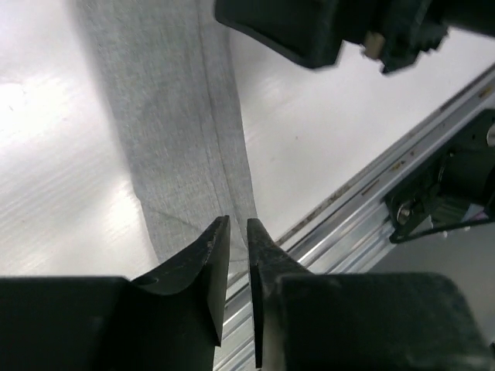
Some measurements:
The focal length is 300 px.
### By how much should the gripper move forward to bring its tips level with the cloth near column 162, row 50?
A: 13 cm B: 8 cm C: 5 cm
A

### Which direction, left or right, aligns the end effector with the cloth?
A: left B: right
A

